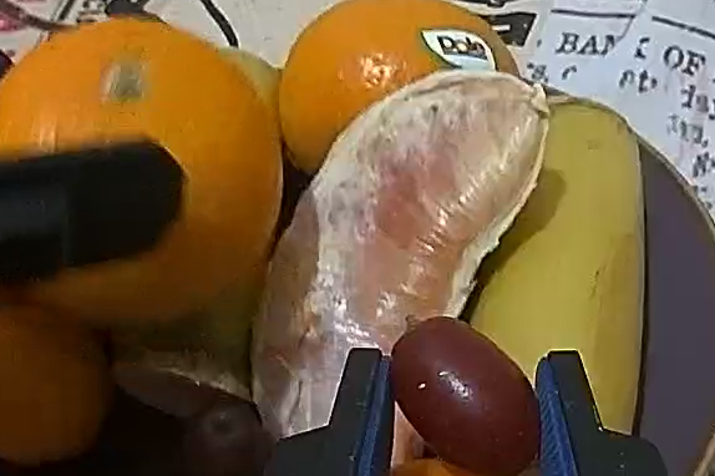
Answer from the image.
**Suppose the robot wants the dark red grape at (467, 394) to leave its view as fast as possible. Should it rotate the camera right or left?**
left

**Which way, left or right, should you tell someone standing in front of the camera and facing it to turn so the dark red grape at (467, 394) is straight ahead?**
left

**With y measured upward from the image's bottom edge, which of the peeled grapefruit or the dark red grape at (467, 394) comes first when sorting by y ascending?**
the dark red grape

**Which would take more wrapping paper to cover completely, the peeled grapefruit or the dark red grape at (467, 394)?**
the peeled grapefruit

